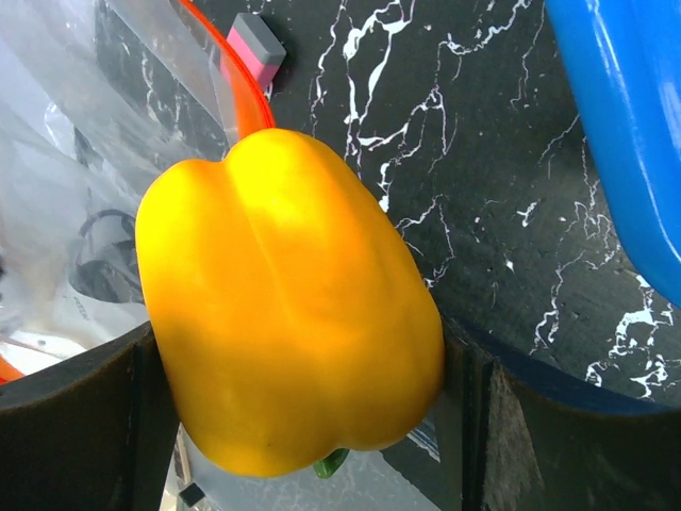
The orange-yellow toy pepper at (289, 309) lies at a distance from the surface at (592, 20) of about 10.8 cm.
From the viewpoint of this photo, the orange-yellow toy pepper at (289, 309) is 9.9 cm away.
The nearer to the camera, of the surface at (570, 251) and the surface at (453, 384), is the surface at (453, 384).
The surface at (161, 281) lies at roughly 10.0 cm from the camera.
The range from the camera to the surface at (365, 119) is 32.0 cm.
